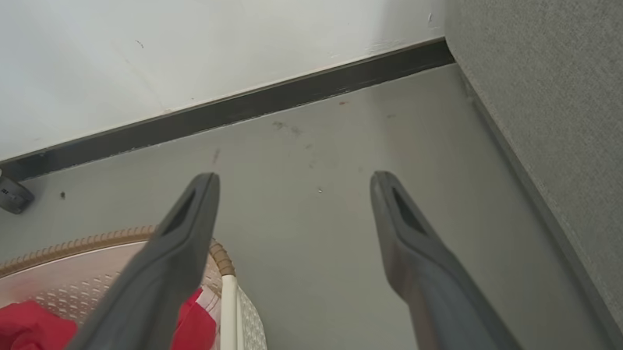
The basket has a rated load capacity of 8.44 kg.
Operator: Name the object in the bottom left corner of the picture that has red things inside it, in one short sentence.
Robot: It is a light-coloured basket with a tan rim.
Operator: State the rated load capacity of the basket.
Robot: 8.44 kg
Operator: Kindly provide the distance between the point at (391, 189) and the dark baseboard at pixel (246, 104). [inches]
Robot: Straight line: 20.3 inches.
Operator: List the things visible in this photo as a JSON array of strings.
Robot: ["gripper fingers", "basket", "red cloth-like items", "floor", "baseboard", "wall", "grey fabric-like panel", "small dark object"]
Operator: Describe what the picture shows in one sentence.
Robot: Two grey gripper fingers reach over a grey floor, with a light basket holding red items at the lower left, a white wall with a dark baseboard behind, and a grey textured panel on the right.
